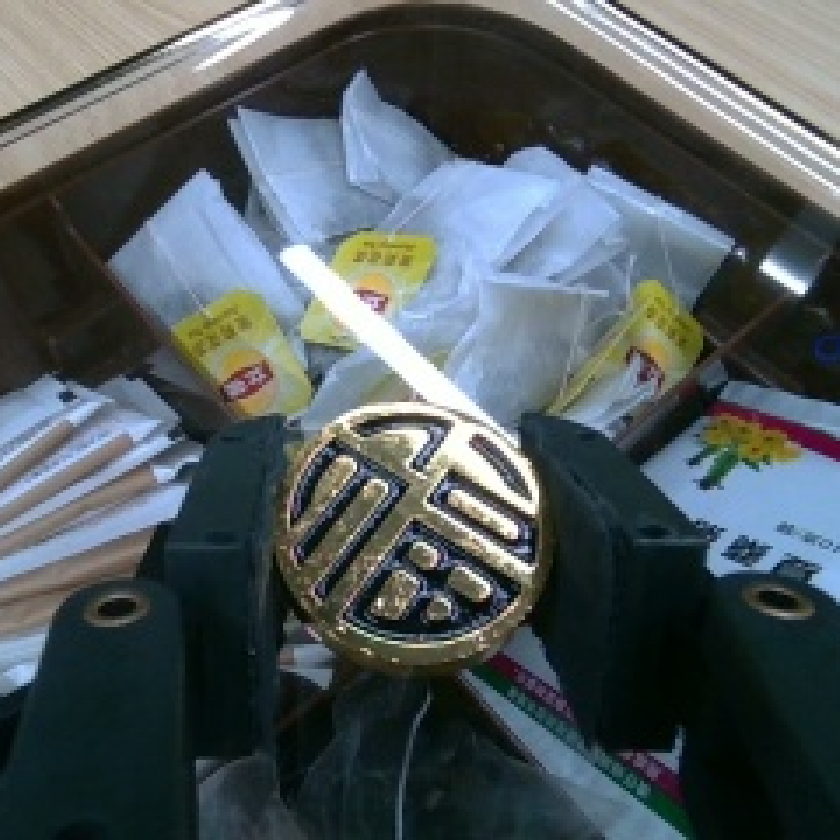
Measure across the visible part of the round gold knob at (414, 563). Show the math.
Actual size ≈ 3.1 cm
Endpoints: (414, 404), (414, 666)
Size in the image = 666 - 404 = 262 px
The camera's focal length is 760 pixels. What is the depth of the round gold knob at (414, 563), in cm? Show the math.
Distance = focal length × actual size / size in the image = 760 × 3.1 / 262 = 9.0 cm
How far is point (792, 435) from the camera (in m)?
0.168
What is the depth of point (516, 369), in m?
0.164
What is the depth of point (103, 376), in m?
0.207
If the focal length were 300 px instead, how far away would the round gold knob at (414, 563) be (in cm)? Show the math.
Distance = focal length × actual size / size in the image = 300 × 3.1 / 262 = 3.5 cm
